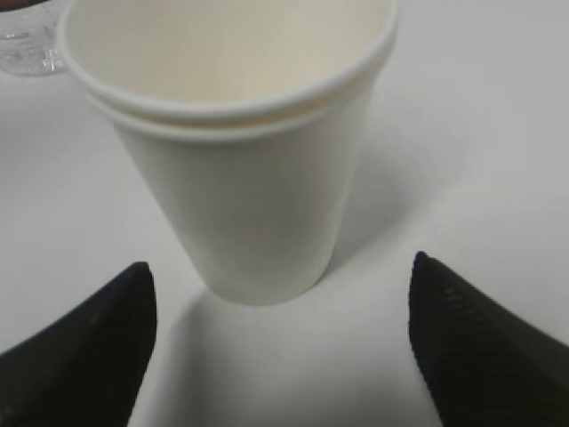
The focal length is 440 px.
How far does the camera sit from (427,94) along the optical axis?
0.219m

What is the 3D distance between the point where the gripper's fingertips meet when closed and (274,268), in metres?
0.007

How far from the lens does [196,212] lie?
0.331 ft

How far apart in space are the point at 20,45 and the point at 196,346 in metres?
0.187

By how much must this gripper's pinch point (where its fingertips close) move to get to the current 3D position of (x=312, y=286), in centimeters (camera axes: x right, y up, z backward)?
(1.0, -0.5, -3.1)

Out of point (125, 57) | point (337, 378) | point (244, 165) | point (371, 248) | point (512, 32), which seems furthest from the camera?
point (512, 32)

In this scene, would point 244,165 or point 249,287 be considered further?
point 249,287

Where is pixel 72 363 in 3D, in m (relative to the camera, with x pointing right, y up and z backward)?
(-0.037, -0.029, -0.076)

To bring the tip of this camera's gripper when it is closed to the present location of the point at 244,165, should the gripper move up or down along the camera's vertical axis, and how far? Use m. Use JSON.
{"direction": "up", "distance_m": 0.032}

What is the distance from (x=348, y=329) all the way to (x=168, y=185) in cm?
7.9

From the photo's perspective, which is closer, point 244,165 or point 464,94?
point 244,165

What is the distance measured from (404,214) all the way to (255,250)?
79 millimetres

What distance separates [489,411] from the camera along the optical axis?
0.080 m

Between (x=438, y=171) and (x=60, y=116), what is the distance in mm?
182

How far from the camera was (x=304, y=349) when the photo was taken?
13.8 cm

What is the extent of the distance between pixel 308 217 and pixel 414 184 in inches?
3.35

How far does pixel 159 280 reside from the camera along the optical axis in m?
0.156

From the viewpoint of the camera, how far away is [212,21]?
0.123 metres

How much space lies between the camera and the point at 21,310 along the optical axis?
150 mm

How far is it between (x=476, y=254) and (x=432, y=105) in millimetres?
86

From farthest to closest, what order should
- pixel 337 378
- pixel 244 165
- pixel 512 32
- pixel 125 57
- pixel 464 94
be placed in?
pixel 512 32 → pixel 464 94 → pixel 337 378 → pixel 125 57 → pixel 244 165

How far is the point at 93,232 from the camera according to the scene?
0.560 ft

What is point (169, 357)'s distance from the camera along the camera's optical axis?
0.138m

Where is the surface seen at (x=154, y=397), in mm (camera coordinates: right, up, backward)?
(-39, -59, -130)

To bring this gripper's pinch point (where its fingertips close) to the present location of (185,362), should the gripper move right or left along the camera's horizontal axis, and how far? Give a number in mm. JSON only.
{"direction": "left", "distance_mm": 30}

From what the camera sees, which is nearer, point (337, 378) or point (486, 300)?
point (486, 300)

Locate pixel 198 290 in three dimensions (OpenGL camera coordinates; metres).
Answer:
(-0.031, -0.033, -0.153)
